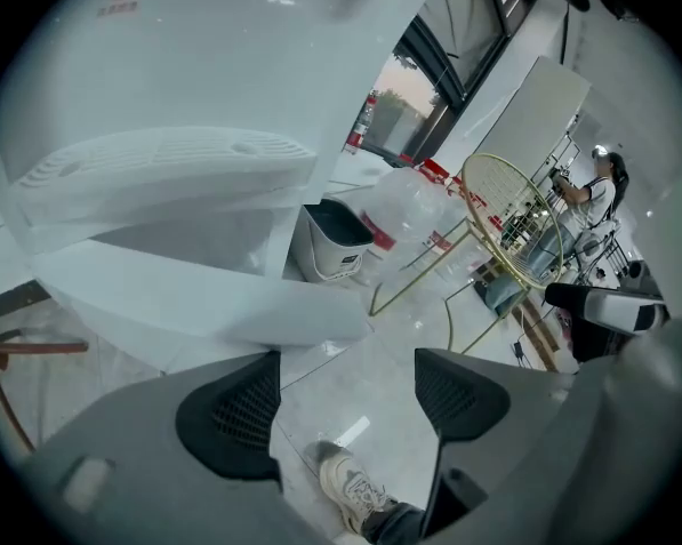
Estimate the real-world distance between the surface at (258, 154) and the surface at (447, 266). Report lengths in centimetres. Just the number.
119.5

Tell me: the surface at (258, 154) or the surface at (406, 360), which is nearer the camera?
surface at (258, 154)

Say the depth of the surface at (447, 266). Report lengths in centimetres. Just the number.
102.3

